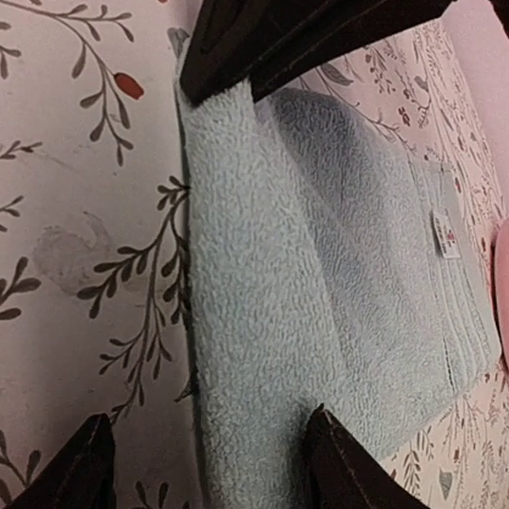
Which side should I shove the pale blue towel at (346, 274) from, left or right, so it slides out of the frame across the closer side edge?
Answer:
Left
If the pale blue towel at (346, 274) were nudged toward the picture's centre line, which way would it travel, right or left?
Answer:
Left
